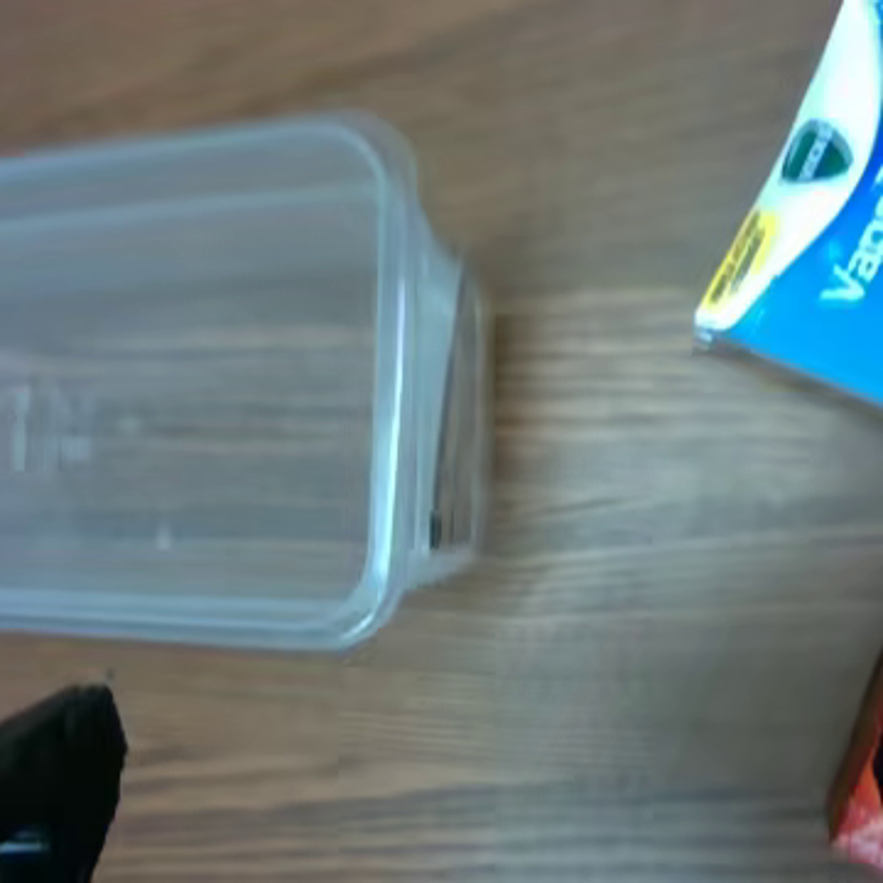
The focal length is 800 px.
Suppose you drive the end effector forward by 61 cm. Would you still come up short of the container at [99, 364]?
No

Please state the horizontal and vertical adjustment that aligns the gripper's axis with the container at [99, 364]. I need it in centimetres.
16.6 cm to the left and 3.9 cm down

